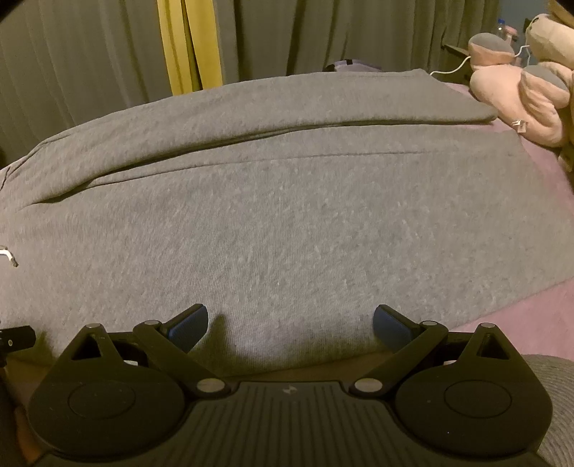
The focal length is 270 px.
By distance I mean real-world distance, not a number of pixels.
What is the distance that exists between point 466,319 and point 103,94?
1.394 meters

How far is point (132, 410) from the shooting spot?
4.2 centimetres

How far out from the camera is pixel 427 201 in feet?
0.710

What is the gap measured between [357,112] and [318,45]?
0.994 metres

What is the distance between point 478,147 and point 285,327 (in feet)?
1.134

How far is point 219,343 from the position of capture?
142 millimetres

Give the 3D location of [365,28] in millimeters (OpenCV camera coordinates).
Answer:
(333, -1026, 903)

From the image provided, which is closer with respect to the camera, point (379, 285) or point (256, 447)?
point (256, 447)

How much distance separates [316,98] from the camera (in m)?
0.344

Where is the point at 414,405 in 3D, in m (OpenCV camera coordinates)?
(0.027, 0.035, 0.048)

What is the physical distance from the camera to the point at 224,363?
13.4cm

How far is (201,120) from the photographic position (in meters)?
0.298

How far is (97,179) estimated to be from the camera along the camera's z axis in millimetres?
242

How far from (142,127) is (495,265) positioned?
43.7 centimetres

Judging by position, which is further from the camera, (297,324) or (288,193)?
(288,193)

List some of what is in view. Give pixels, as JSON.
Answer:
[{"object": "pink plush toy", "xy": [527, 104]}]

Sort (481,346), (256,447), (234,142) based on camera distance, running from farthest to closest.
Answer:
(234,142), (481,346), (256,447)

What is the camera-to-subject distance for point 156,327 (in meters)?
0.087
